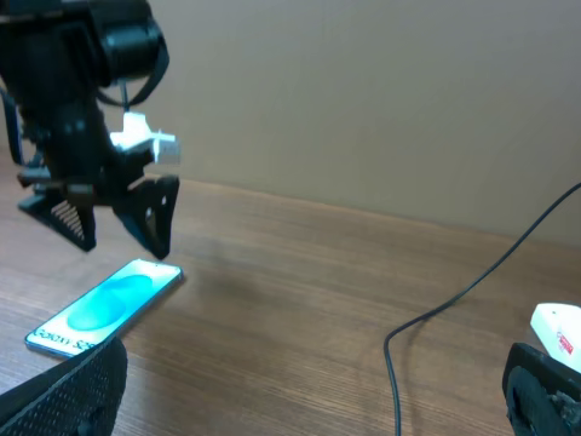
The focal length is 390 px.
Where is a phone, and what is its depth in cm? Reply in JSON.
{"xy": [95, 319], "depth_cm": 36.0}
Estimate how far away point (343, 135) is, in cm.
60.8
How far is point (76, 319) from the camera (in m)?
0.359
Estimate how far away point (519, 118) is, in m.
0.526
